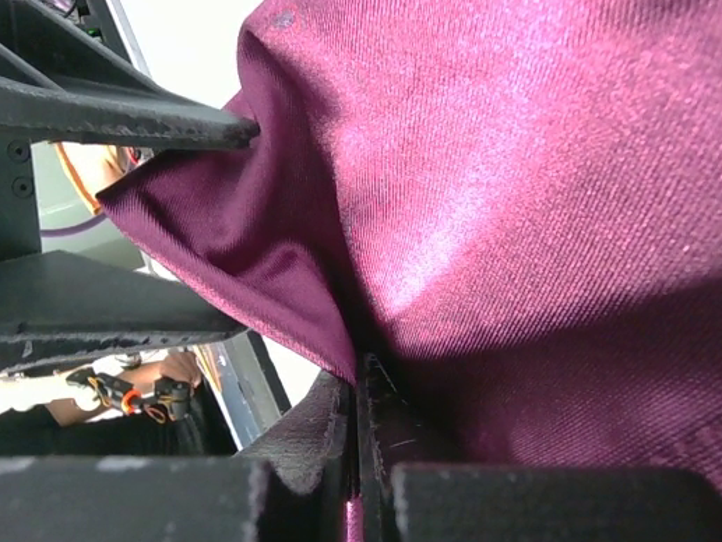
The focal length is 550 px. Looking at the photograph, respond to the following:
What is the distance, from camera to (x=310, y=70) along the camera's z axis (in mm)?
118

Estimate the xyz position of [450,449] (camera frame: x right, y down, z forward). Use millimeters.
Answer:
(13, 26, 80)

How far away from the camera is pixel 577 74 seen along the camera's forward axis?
69 millimetres

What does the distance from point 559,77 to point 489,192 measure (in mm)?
22

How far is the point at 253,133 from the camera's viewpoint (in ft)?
0.420

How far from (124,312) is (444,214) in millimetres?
79

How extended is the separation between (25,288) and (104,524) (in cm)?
12.1

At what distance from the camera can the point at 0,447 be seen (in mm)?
1040

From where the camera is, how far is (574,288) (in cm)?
7.8

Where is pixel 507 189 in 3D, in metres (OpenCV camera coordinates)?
(0.022, -0.013, 0.085)

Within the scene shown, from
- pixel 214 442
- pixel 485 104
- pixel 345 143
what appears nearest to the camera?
pixel 485 104

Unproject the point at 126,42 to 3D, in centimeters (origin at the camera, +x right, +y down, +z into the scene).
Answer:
(-15.9, -15.4, 37.5)

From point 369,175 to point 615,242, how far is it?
0.058 meters

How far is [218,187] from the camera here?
13.2 centimetres

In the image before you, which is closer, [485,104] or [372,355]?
[485,104]

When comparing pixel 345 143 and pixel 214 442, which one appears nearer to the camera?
pixel 345 143

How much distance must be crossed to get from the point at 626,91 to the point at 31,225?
163 millimetres

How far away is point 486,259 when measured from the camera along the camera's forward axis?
0.304ft

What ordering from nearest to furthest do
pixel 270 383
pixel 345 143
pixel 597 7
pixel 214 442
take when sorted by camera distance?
1. pixel 597 7
2. pixel 345 143
3. pixel 270 383
4. pixel 214 442

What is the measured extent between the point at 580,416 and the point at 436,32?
65 millimetres

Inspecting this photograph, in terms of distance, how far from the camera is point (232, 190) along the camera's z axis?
0.433ft

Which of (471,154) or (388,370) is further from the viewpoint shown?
(388,370)

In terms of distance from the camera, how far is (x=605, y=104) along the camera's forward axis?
0.067 meters
